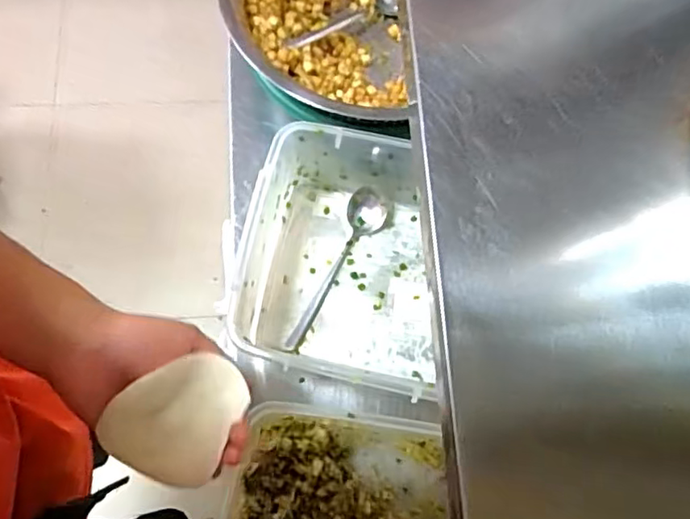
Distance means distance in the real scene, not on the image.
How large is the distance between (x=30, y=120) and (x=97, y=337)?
1.386 m

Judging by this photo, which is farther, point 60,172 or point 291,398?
point 60,172

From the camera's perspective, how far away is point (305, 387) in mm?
621

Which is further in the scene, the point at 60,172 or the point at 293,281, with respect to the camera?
the point at 60,172

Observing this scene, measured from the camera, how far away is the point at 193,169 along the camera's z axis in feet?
5.049

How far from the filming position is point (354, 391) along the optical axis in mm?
620

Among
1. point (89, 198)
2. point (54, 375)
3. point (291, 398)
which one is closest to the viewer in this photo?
point (54, 375)

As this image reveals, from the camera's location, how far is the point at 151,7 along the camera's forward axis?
170.0 centimetres

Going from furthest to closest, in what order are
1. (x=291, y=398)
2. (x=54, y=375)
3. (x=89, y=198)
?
1. (x=89, y=198)
2. (x=291, y=398)
3. (x=54, y=375)

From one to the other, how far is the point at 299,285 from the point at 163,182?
100.5 cm

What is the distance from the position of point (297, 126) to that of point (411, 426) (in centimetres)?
29.9

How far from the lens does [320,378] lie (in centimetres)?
62.3

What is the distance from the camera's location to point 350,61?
2.207ft

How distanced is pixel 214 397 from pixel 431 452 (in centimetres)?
27.8

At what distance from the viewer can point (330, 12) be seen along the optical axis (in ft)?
2.290

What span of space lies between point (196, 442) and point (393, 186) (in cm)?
36.1

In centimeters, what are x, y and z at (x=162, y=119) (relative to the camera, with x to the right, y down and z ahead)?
(-47.8, -36.5, 154.9)

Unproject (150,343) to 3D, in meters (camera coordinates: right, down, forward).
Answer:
(-0.131, 0.057, 0.397)

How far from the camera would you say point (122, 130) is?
5.087 ft

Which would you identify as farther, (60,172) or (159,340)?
(60,172)

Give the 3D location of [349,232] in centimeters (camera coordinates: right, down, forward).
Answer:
(0.5, -3.0, 66.3)

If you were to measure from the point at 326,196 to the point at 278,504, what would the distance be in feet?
1.096

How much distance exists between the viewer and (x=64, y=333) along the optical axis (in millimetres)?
383
